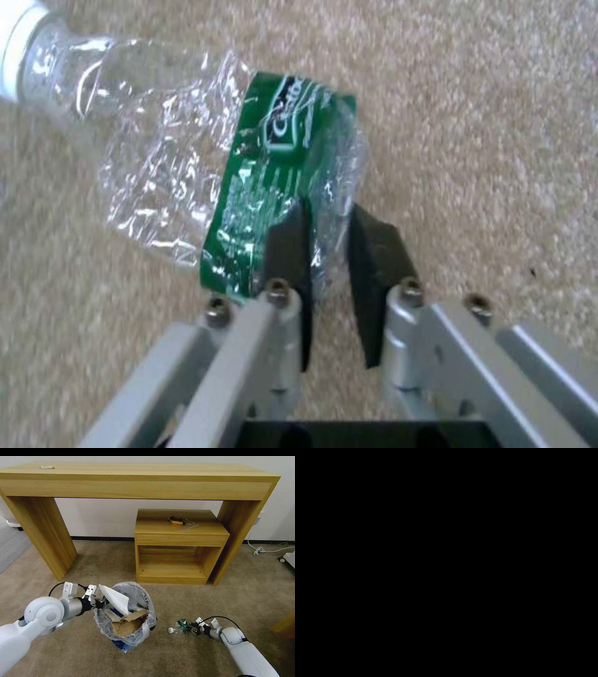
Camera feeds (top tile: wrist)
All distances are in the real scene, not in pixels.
### Determine the distance from the spot at (290, 114) to the spot at (278, 200).
1.1 inches

### What's the distance from my viewpoint to the spot at (290, 114)?
5.2 inches

### From where this photo was taken, how far away is the spot at (273, 163)?
5.2 inches

